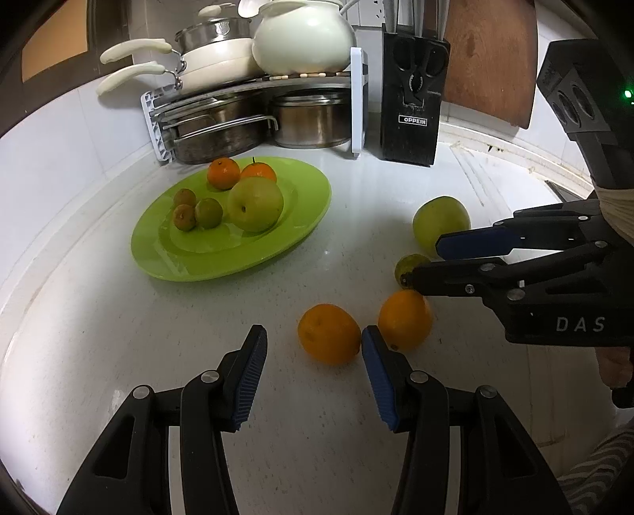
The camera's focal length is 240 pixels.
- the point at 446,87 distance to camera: 31.9 cm
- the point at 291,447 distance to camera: 10.1 cm
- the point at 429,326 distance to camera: 12.2 cm
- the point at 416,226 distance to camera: 17.5 cm
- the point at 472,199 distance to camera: 25.3 cm
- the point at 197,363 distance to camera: 13.5 cm
